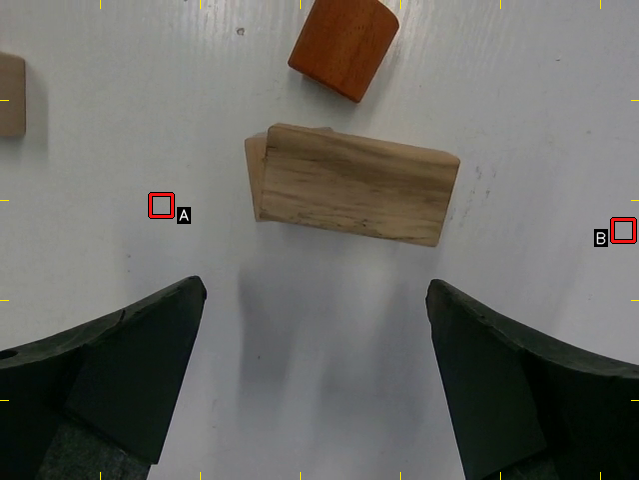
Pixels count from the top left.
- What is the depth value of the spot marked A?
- 172 mm
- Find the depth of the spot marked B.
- 170 mm
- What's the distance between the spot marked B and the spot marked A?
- 204 mm
